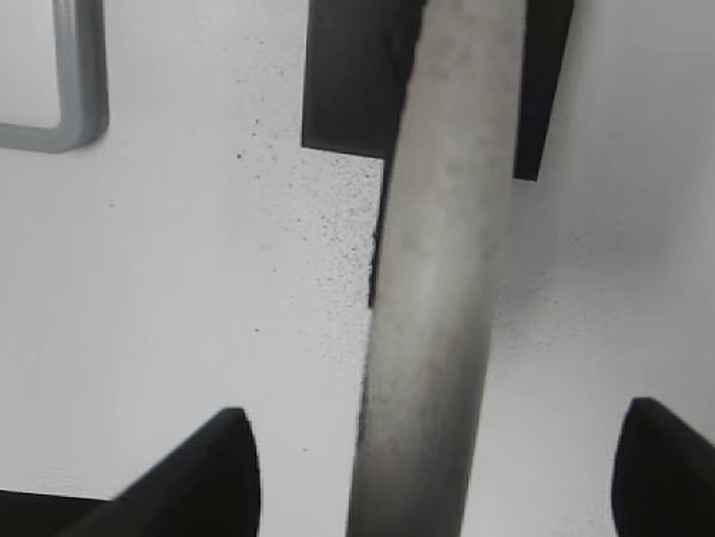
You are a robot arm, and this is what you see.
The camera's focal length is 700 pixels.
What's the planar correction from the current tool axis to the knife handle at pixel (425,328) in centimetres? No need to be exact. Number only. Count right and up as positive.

[0, 3]

